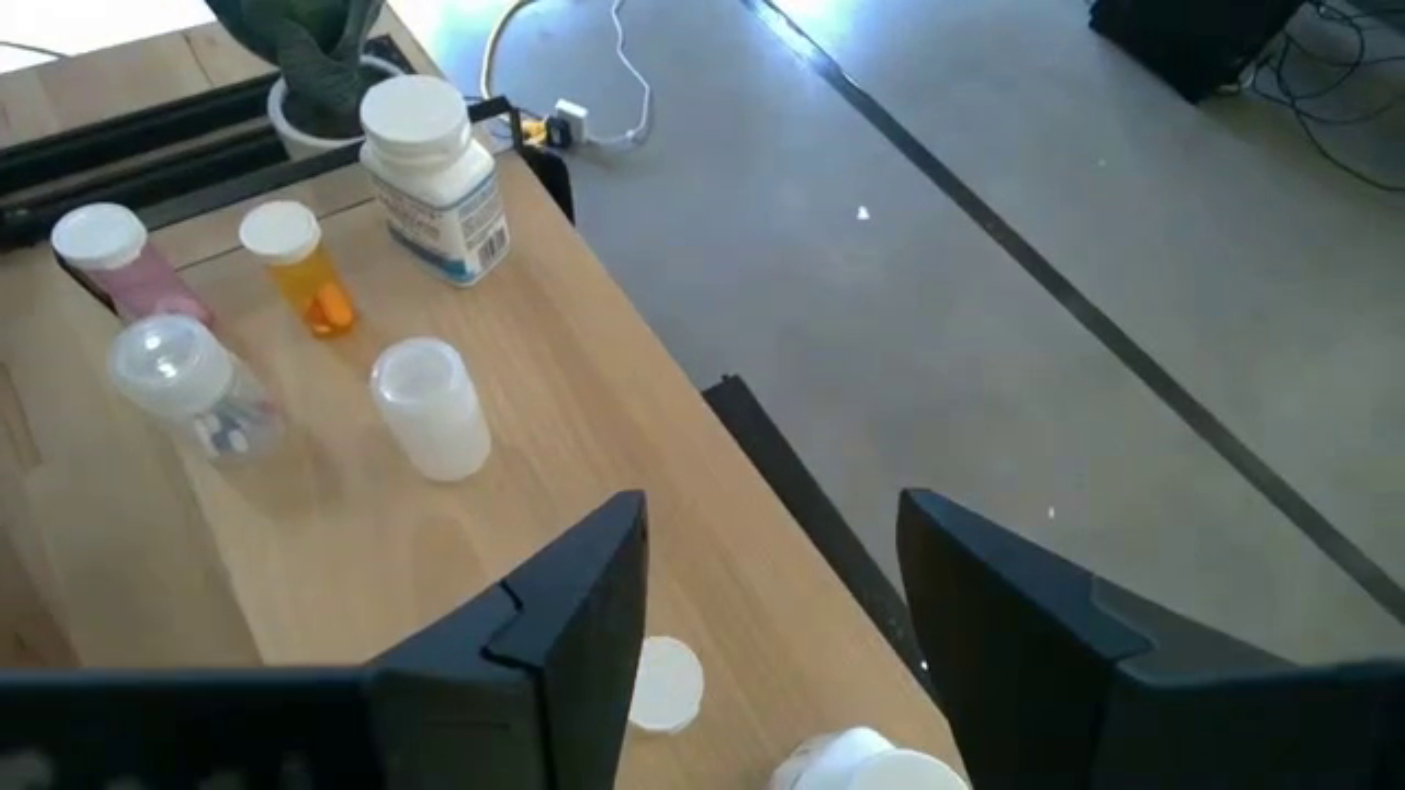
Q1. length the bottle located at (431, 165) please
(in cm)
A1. 9.0 centimetres

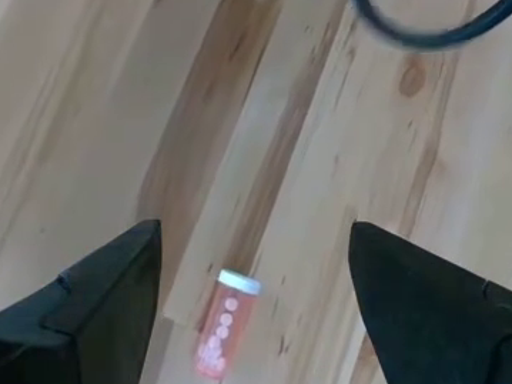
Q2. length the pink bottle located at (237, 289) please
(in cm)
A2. 6.9 centimetres

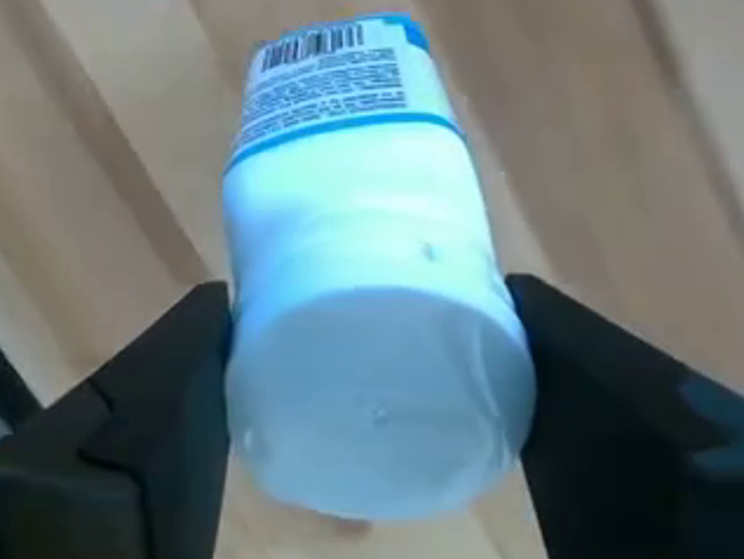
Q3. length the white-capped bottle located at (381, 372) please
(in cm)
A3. 7.6 centimetres

